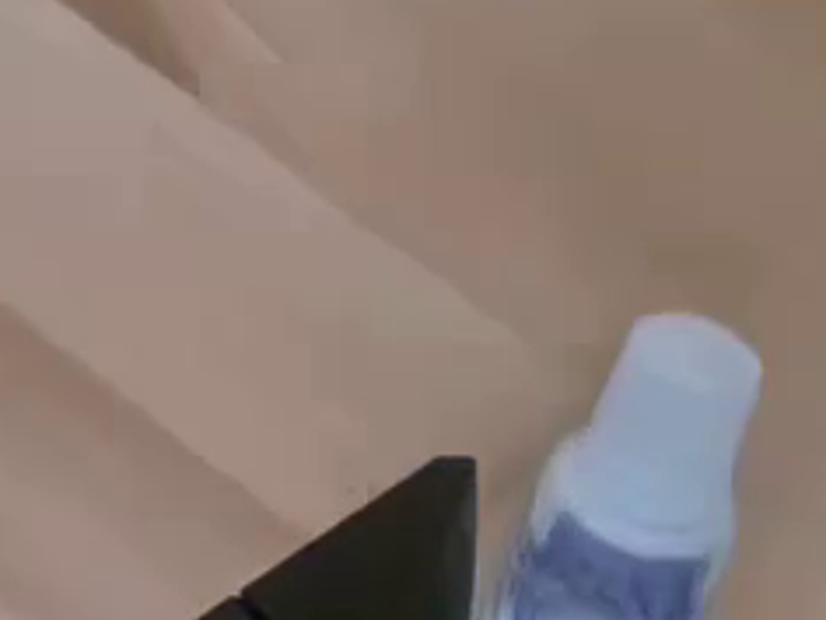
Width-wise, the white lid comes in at 0.017 meters.
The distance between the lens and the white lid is 0.136 meters.
